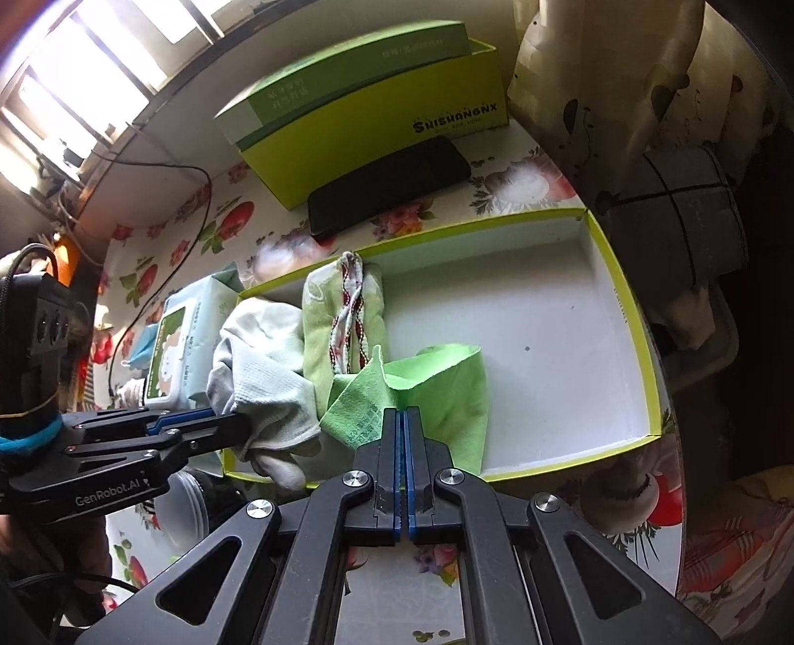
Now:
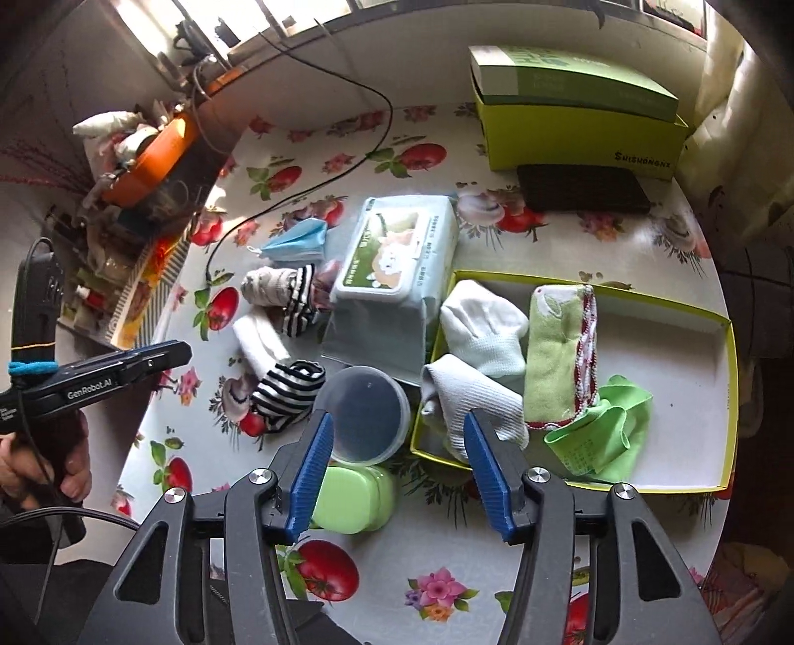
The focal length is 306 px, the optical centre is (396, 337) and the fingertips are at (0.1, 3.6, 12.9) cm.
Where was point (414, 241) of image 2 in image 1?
[181, 340]
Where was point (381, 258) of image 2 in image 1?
[162, 365]
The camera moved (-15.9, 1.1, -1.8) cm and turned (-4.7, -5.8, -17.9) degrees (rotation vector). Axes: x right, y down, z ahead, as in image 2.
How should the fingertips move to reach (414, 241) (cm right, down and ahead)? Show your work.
Same point in image 1: (181, 340)
Lens distortion: too large to triangulate
Depth ≈ 23.6 cm
Right of the camera ≈ 1.5 cm
Down from the camera ≈ -7.6 cm
From the fingertips = (right, down, depth) − fingertips = (1.5, -7.6, 23.6) − (0.1, 3.6, 12.9) = (1.4, -11.2, 10.7) cm
Between the fingers? no
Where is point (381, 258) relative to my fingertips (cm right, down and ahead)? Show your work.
Same point in image 1: (162, 365)
Lens distortion: too large to triangulate
Depth ≈ 23.6 cm
Right of the camera ≈ -1.2 cm
Down from the camera ≈ -6.3 cm
From the fingertips = (right, down, depth) − fingertips = (-1.2, -6.3, 23.6) − (0.1, 3.6, 12.9) = (-1.3, -9.9, 10.7) cm
Between the fingers? no
